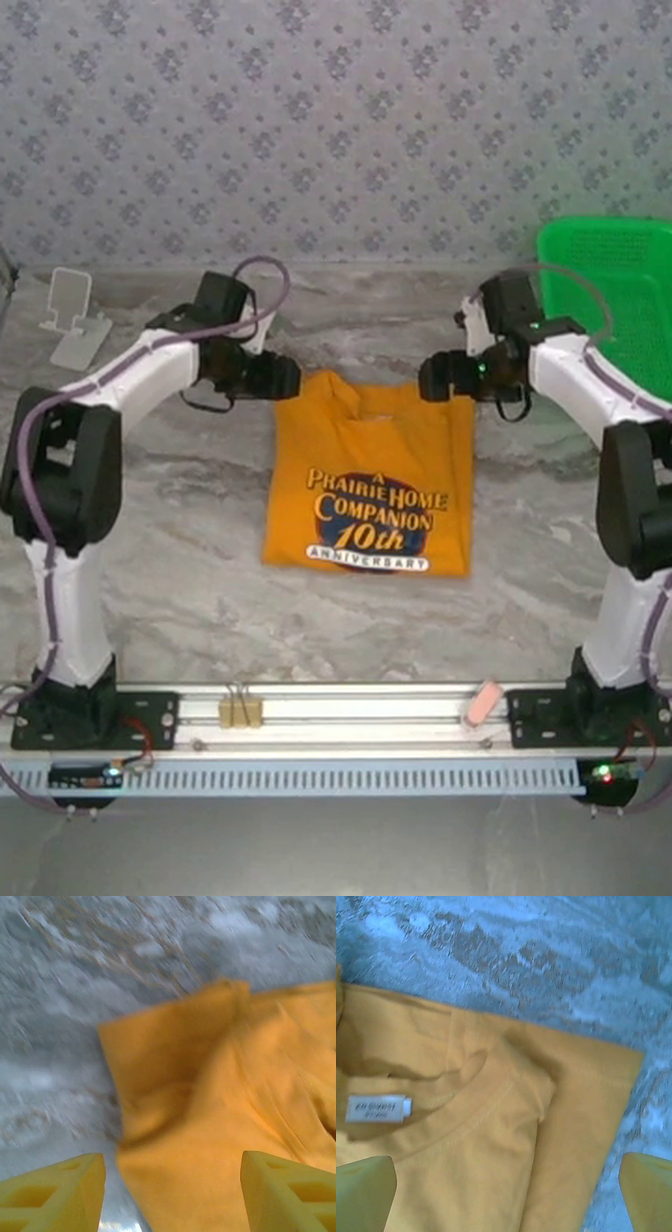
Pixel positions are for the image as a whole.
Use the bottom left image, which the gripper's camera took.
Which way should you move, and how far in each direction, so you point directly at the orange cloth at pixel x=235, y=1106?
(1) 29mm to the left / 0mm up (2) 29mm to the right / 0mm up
2
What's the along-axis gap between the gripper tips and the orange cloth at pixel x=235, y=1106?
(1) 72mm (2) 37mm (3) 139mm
2
